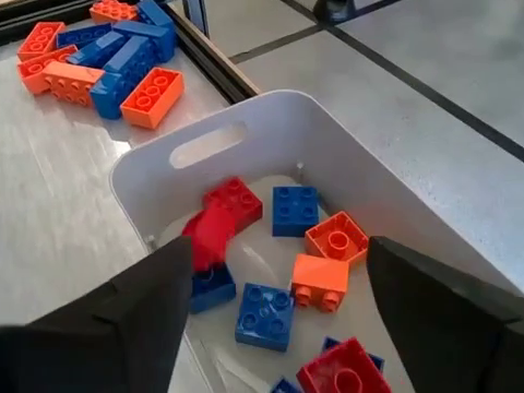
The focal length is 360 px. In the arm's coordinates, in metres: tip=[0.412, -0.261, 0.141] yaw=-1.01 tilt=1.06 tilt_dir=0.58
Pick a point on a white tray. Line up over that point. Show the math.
White tray: pixel (373, 202)
Spot straight below the gripper: (271, 370)
Error right in the picture ≈ 0.064 m
Error up in the picture ≈ 0.079 m
Picture right, in the arm's axes = (cos(yaw), sin(yaw)) = (cos(-1.01), sin(-1.01)) = (0.532, -0.847)
Picture up, in the arm's axes = (-sin(yaw), cos(yaw)) = (0.847, 0.532)
Move = error right × picture right + error up × picture up = 0.064 × (0.532, -0.847) + 0.079 × (0.847, 0.532) = (0.101, -0.012) m
Target = tip + move = (0.412, -0.261) + (0.101, -0.012) = (0.513, -0.273) m
Length of the move = √(0.101² + (-0.012)²) = 0.102 m
Lined up before the move (within 0.02 m)? 0.102 ≥ 0.02, so no
